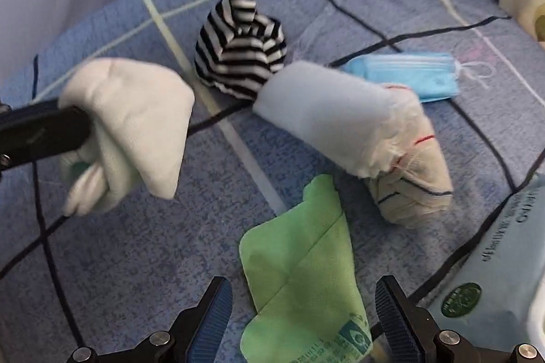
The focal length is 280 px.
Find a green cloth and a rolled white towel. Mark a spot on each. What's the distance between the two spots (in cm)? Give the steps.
Green cloth: at (302, 263), depth ~ 13.9 cm
Rolled white towel: at (340, 116), depth ~ 12.8 cm
Gap across the image ~ 7.3 cm
Depth gap = 13.9 - 12.8 = 1.1 cm
Straight-line distance = sqrt(gap across the image**2 + depth gap**2) = sqrt(7.3**2 + 1.1**2) = 7.4 cm
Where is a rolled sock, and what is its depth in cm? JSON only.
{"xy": [413, 181], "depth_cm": 12.9}
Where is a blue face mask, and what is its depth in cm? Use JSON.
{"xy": [409, 74], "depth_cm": 16.1}
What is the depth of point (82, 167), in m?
0.09
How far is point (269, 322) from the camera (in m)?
0.13
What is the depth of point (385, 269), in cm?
15.4
